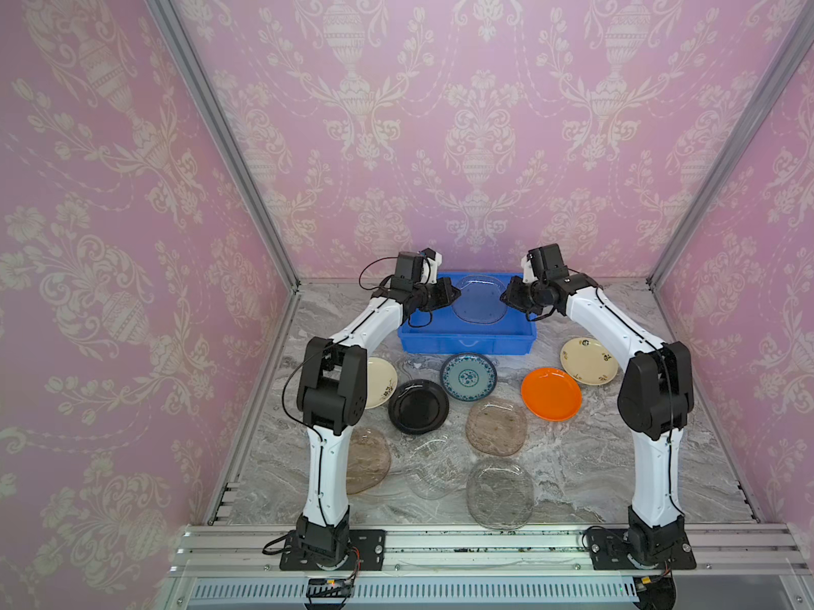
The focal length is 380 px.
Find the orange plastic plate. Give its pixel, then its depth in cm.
(551, 394), 96.1 cm
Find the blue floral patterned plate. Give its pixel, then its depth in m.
(470, 377), 1.006 m
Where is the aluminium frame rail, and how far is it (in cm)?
(426, 568), 73.9 cm
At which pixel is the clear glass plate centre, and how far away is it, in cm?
(436, 468), 86.2 cm
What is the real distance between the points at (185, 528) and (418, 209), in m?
0.920
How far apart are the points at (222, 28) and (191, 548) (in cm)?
105.0
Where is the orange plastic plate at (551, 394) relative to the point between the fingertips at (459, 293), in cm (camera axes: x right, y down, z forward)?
23.4, 25.8, -3.0
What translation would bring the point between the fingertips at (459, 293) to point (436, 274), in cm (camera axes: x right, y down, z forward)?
-5.5, -4.2, -7.9
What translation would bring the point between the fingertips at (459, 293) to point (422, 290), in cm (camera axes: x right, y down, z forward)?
-8.7, 0.0, -12.6
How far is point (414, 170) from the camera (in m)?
0.975
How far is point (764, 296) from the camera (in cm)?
84.0
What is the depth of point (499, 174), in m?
0.982
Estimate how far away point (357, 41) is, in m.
0.763
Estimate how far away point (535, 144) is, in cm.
91.9
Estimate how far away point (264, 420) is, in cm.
94.4
